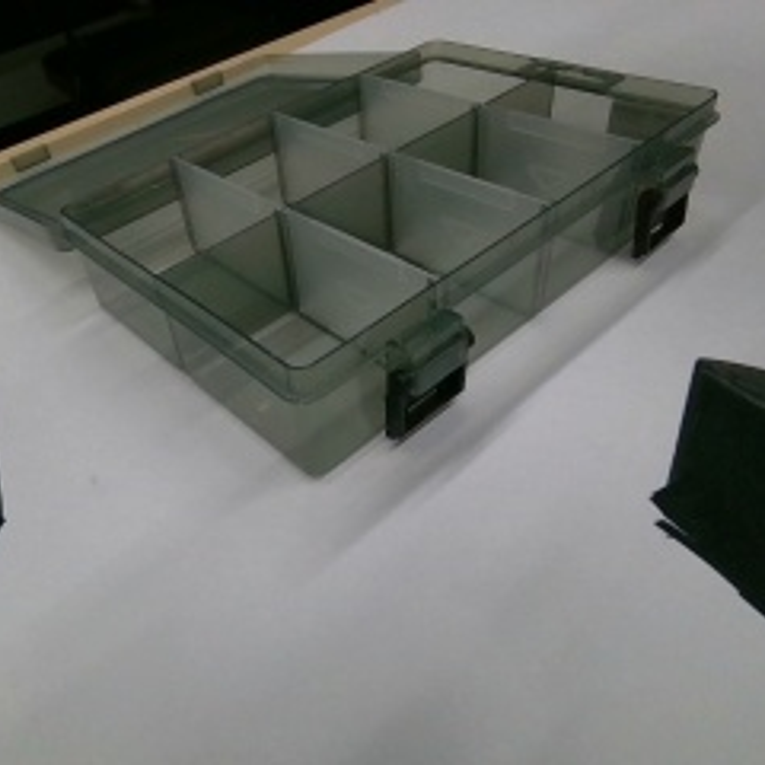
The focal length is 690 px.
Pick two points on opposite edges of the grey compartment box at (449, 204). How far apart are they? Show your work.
Actual size ≈ 20.9 cm
Endpoints: (135, 330), (713, 99)
Size in pixels = √((713 − 135)² + (330 − 99)²) = 622 px
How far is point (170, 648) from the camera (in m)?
0.16
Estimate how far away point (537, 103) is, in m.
0.28
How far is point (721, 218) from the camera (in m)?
0.26
